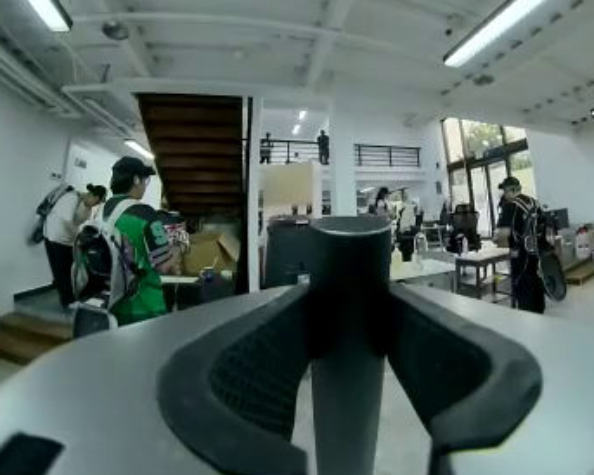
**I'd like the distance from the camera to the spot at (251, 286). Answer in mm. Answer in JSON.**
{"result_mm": 2787}

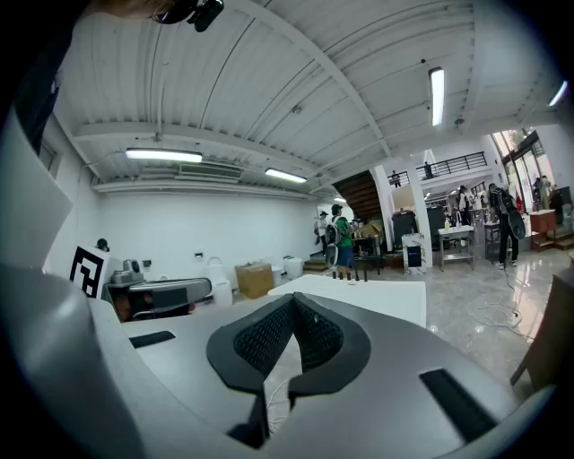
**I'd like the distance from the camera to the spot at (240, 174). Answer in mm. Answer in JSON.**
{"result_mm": 2845}

